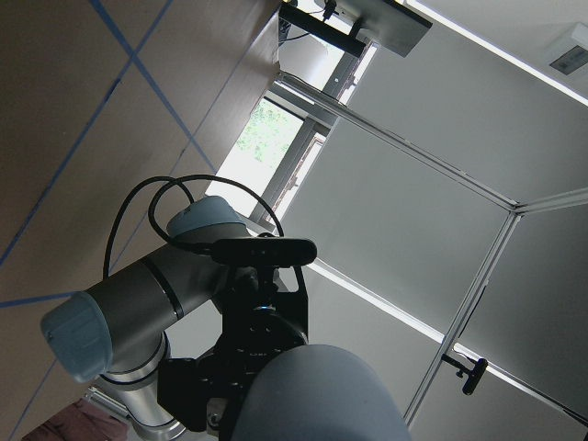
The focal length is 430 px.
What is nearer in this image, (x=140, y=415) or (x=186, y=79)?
(x=140, y=415)

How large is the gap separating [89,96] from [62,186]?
0.14 metres

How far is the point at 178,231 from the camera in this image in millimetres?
536

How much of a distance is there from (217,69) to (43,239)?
0.48 meters

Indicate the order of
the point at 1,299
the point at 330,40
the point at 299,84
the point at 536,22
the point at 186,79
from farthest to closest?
the point at 536,22
the point at 299,84
the point at 330,40
the point at 186,79
the point at 1,299

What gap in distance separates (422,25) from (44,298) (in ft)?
2.88

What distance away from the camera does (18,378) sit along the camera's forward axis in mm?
792

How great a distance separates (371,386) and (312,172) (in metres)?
2.38

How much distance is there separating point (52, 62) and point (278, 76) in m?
1.02

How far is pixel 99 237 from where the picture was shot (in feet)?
2.62

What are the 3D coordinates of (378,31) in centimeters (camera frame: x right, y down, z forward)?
(21.2, -47.6, 106.3)

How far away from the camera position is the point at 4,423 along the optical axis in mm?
830

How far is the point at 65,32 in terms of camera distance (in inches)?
17.48

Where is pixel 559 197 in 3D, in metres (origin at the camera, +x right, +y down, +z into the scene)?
(0.747, -0.071, 1.195)

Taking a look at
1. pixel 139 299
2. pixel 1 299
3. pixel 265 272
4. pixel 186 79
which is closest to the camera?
pixel 265 272

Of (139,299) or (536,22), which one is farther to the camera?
(536,22)

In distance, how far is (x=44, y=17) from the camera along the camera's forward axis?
1.338 ft

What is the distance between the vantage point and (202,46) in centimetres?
76.6

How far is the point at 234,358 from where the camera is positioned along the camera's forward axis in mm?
351

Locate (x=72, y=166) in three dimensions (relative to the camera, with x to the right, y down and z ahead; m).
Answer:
(-0.307, -0.077, 0.590)

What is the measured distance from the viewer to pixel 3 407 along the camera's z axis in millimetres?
789

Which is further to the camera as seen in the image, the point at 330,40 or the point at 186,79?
the point at 330,40

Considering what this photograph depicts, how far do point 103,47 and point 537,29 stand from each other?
100.41 inches
